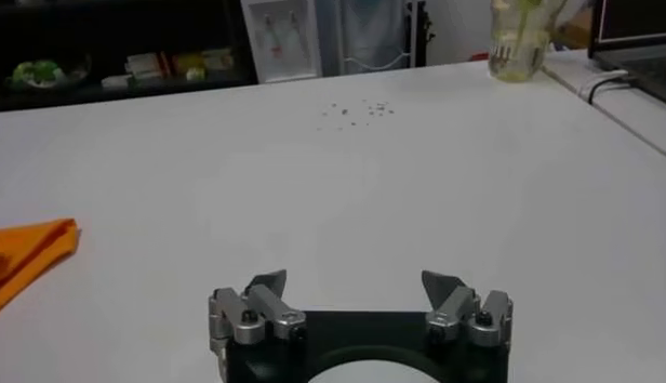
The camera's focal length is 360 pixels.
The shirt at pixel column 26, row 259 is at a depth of thirty-four centimetres.
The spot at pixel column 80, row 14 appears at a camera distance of one hundred seventy-six centimetres.
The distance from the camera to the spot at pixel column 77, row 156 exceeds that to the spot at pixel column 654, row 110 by seven centimetres.
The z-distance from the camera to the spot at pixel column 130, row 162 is forty-seven centimetres.
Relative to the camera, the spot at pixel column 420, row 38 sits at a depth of one hundred eighty-two centimetres.
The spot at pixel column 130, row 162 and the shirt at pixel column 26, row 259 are seventeen centimetres apart.
